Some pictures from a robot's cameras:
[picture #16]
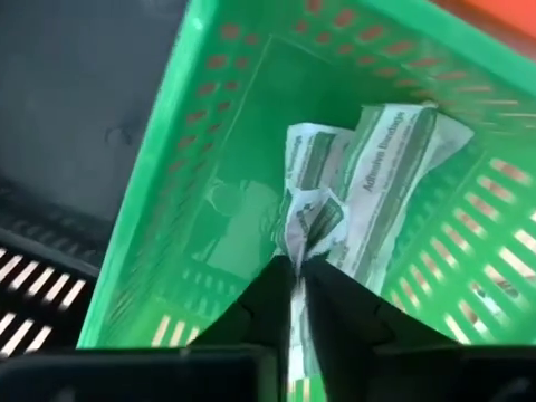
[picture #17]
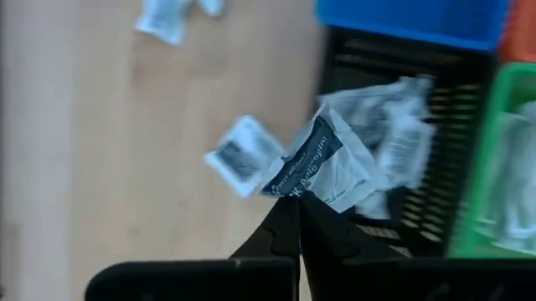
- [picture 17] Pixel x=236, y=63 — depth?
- 22.3 centimetres
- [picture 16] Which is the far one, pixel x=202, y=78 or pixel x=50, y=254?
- pixel x=50, y=254
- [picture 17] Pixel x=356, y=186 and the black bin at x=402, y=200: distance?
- 13.4 centimetres
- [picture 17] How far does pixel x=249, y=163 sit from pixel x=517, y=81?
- 19.5 centimetres
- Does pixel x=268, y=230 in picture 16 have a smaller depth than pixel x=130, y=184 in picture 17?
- yes
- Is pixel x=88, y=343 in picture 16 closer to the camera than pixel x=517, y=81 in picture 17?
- yes
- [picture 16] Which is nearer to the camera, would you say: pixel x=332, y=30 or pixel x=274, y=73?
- pixel x=332, y=30
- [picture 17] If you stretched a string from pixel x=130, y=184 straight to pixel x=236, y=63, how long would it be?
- 14.0 centimetres
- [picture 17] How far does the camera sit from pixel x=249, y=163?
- 23.0 centimetres
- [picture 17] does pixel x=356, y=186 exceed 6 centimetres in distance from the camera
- yes
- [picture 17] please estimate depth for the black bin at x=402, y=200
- 23.0 centimetres
